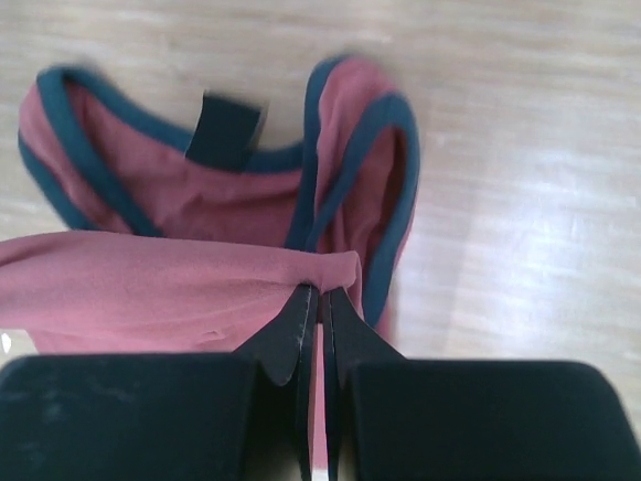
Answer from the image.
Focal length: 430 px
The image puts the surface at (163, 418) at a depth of 3.2 centimetres.
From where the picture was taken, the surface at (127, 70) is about 26.1 centimetres away.
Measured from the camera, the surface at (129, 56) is 25.8 centimetres away.
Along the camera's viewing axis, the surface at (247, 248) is 16.0 centimetres out.
